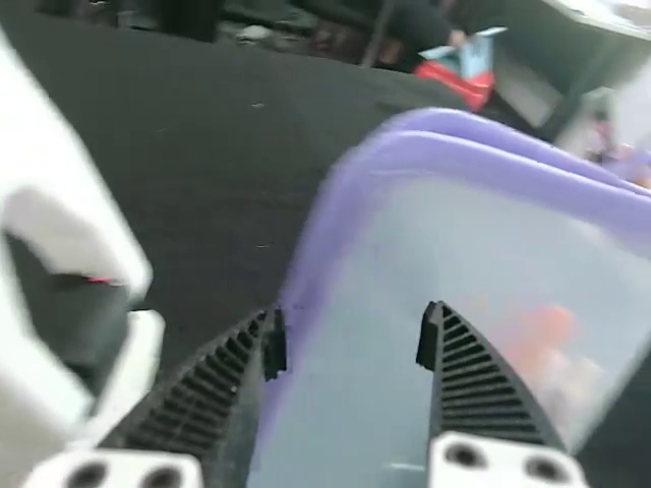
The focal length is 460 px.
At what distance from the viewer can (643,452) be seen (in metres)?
0.330

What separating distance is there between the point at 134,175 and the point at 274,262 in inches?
5.33

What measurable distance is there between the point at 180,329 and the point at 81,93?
10.60 inches

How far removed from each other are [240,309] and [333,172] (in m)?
0.197

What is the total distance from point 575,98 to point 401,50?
3.596 ft

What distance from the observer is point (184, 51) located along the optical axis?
0.538 metres

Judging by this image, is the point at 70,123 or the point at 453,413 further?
the point at 70,123

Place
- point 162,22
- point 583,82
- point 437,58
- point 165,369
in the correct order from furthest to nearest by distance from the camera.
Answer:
point 583,82 > point 437,58 > point 162,22 > point 165,369

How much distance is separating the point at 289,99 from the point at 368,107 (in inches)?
4.21

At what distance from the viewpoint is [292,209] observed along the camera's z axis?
402mm

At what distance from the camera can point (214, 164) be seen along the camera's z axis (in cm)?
41.3

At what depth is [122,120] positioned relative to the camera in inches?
16.40

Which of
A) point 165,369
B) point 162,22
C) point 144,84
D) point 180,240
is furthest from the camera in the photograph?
point 162,22

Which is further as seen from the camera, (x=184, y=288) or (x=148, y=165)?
(x=148, y=165)

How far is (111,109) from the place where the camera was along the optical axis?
0.424m

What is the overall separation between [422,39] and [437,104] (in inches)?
49.81

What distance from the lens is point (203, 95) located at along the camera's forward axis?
1.595 ft

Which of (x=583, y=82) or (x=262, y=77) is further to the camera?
(x=583, y=82)

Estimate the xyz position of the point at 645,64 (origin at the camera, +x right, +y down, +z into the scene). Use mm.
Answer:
(1563, -836, 2206)

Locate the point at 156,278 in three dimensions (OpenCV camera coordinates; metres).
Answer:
(-0.110, 0.027, 0.312)

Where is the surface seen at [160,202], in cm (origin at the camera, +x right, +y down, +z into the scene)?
(-12.4, -2.8, 36.1)

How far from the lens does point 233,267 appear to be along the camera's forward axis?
1.108 feet

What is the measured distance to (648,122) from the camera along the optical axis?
2.198m
